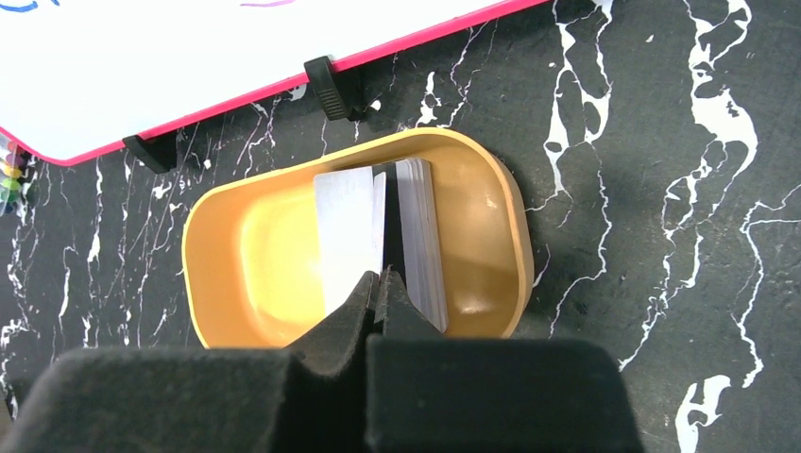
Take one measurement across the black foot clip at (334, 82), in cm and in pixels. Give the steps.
True size: about 2.8 cm
Edges: (329, 59), (343, 117)
Size in the image = sqrt((343 - 329)^2 + (117 - 59)^2) = 60 px
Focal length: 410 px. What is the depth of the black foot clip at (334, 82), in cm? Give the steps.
Depth = focal length * true size / size in the image = 410 * 2.8 / 60 = 19.1 cm
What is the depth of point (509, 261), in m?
0.192
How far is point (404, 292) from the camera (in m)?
0.116
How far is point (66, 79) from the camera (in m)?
0.245
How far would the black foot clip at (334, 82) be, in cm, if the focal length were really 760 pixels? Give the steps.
Depth = focal length * true size / size in the image = 760 * 2.8 / 60 = 35.5 cm
